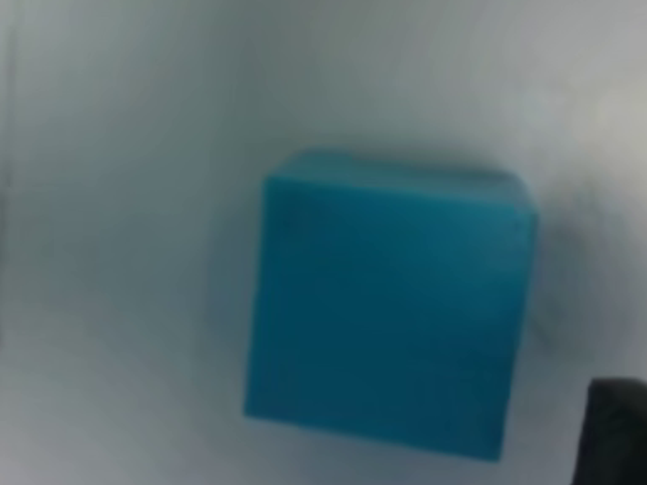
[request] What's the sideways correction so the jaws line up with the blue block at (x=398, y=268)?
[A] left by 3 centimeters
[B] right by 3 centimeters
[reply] [B]
